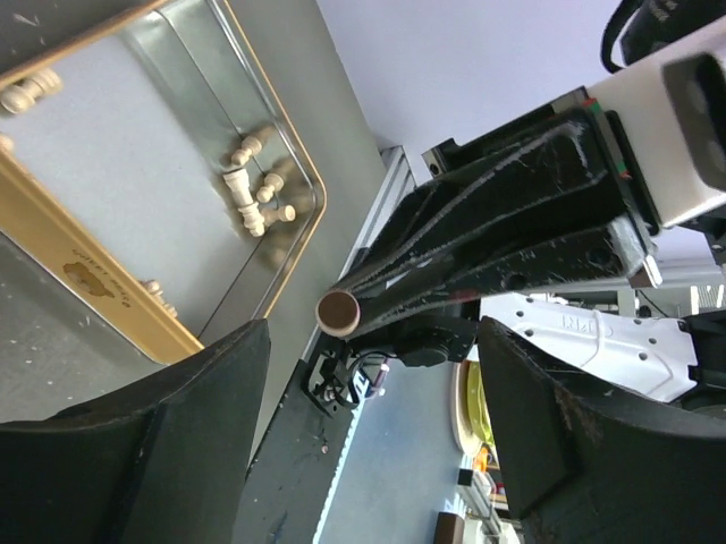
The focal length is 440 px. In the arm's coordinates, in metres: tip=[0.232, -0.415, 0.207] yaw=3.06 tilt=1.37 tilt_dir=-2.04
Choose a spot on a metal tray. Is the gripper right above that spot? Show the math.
Metal tray: at (132, 146)
Where the gripper would land: (64, 351)
Error right in the image ≈ 0.012 m
Error up in the image ≈ 0.129 m
Image right, in the arm's axes = (cos(yaw), sin(yaw)) = (cos(3.06), sin(3.06)) = (-0.997, 0.082)
Image up, in the arm's axes = (-sin(yaw), cos(yaw)) = (-0.082, -0.997)
Move = error right * image right + error up * image up = 0.012 * (-0.997, 0.082) + 0.129 * (-0.082, -0.997) = (-0.023, -0.128) m
Goal = tip + move = (0.232, -0.415) + (-0.023, -0.128) = (0.209, -0.543) m
Distance to move = sqrt((-0.023)^2 + (-0.128)^2) = 0.130 m
Lined up (within 0.02 m)? 0.130 >= 0.02, so no
